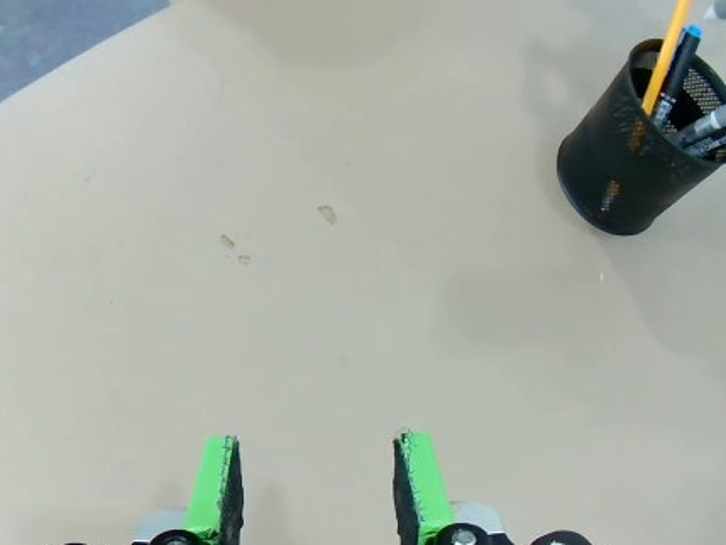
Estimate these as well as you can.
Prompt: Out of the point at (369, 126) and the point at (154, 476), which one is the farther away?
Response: I'd go with the point at (369, 126).

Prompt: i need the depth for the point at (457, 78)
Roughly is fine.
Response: Maybe 16 in.

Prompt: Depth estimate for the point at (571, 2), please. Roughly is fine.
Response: That's 17 in.

